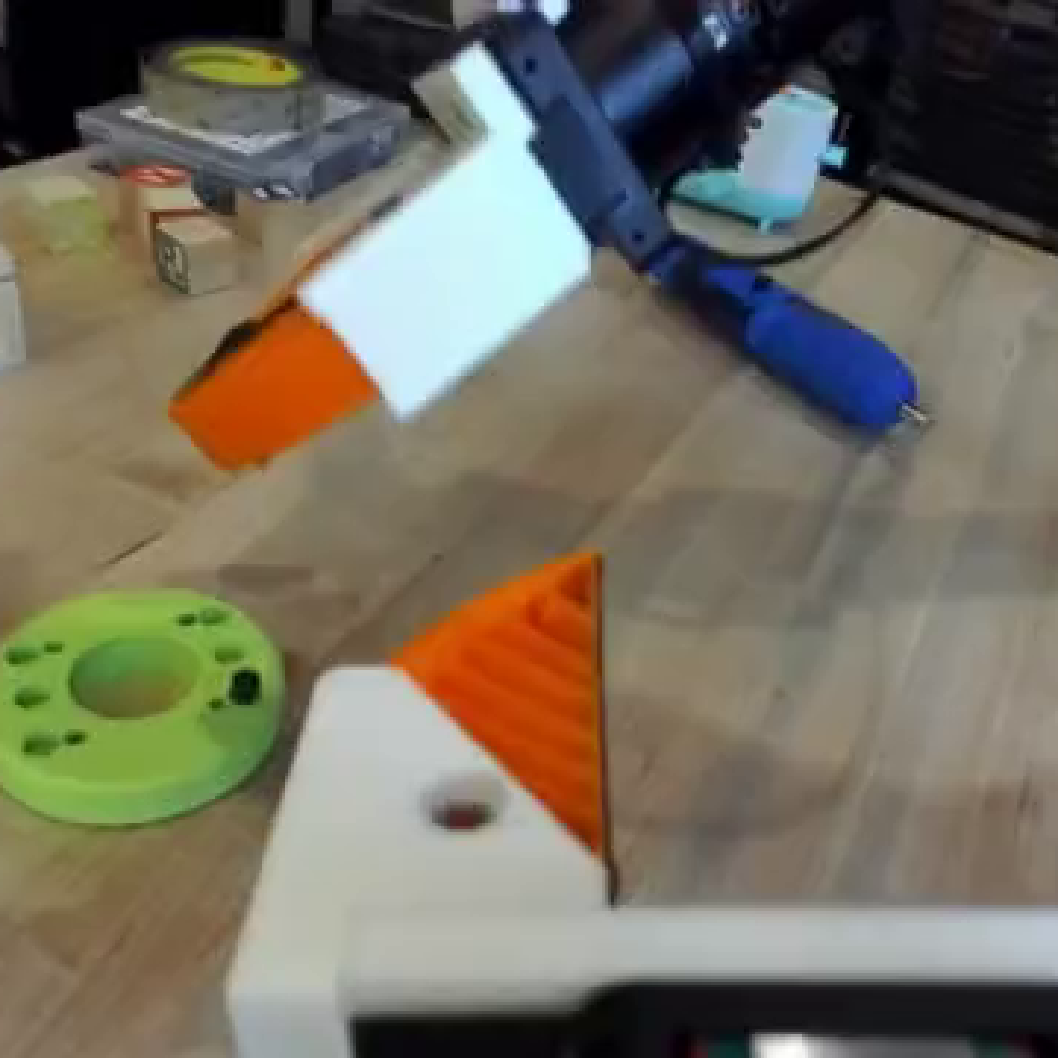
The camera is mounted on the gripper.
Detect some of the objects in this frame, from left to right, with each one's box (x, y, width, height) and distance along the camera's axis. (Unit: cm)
- clear plastic case: [76, 85, 335, 115]; 72.6 cm
- tape roll: [141, 41, 176, 94]; 65.6 cm
- wooden letter block: [153, 217, 85, 77]; 55.5 cm
- teal and white device: [673, 85, 170, 144]; 76.8 cm

